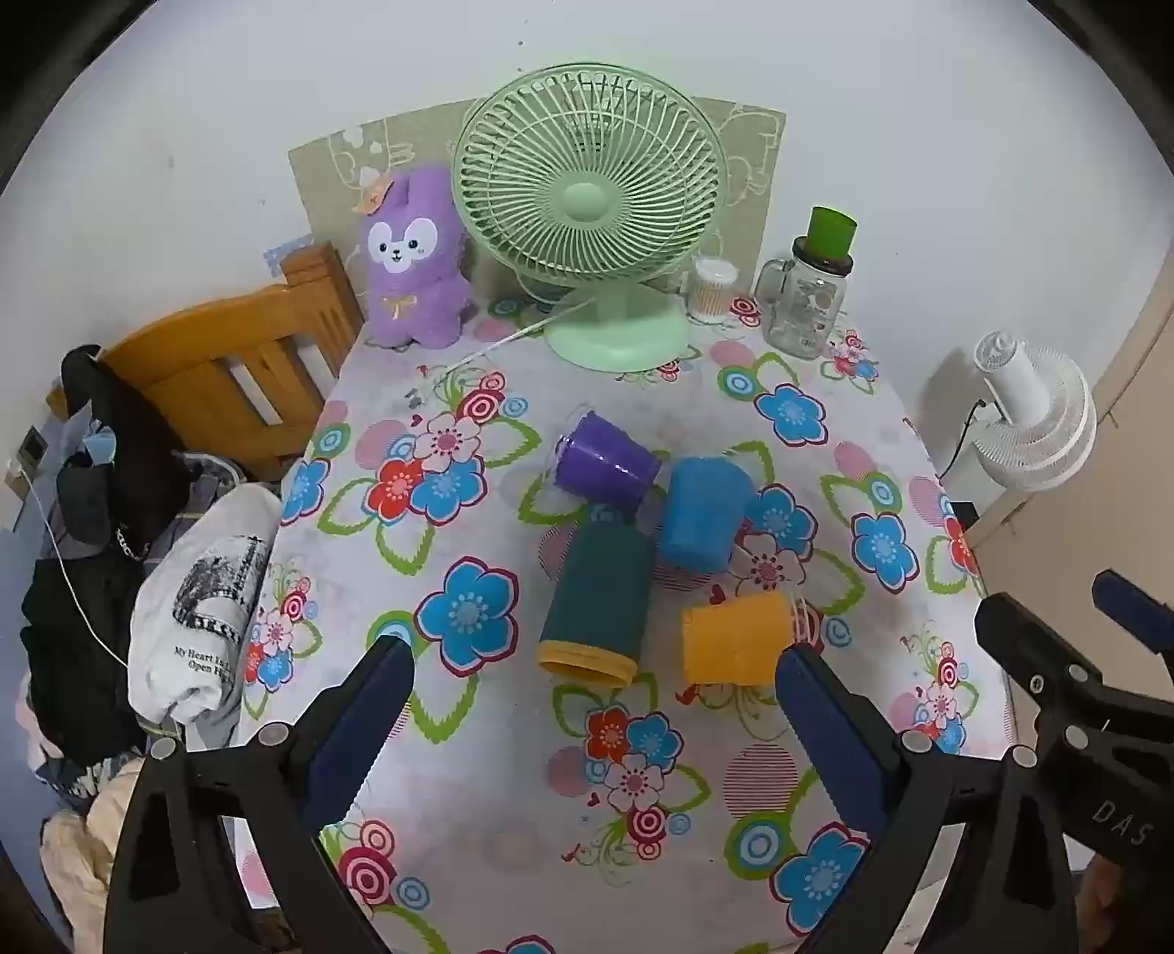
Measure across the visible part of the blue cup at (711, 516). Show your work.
Real span: about 5.9 cm
Opposite edges: (667, 500), (740, 527)
Span in pixels = sqrt((740 - 667)^2 + (527 - 500)^2) = 78 px
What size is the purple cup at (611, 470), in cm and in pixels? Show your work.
Real span: about 7.5 cm
Opposite edges: (564, 442), (647, 492)
Span in pixels = sqrt((647 - 564)^2 + (492 - 442)^2) = 97 px
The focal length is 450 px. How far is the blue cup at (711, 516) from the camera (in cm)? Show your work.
Distance = focal length * real span / span in pixels = 450 * 5.9 / 78 = 34.0 cm
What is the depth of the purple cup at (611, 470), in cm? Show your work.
Distance = focal length * real span / span in pixels = 450 * 7.5 / 97 = 34.8 cm
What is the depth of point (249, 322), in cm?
48.9
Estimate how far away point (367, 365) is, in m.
0.509
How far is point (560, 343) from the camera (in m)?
0.499
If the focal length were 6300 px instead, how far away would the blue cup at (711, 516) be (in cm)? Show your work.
Distance = focal length * real span / span in pixels = 6300 * 5.9 / 78 = 476.5 cm
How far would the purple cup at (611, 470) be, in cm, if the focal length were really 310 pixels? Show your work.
Distance = focal length * real span / span in pixels = 310 * 7.5 / 97 = 24.0 cm
